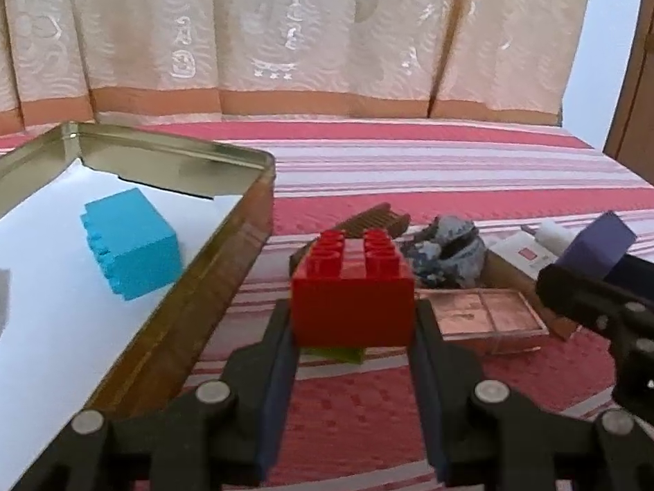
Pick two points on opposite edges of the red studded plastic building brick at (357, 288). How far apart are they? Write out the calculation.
Physical span ~ 3.1 cm
Edges: (291, 292), (414, 285)
Span in the image = sqrt((414 - 291)**2 + (292 - 285)**2) = 123 px
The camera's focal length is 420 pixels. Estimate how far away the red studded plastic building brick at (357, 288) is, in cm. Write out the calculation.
Depth = focal length * physical span / span in the image = 420 * 3.1 / 123 = 10.6 cm
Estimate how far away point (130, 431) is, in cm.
6.8
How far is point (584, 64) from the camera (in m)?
0.677
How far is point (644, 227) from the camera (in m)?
0.372
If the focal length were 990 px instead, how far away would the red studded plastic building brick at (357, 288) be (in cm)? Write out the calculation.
Depth = focal length * physical span / span in the image = 990 * 3.1 / 123 = 25.0 cm
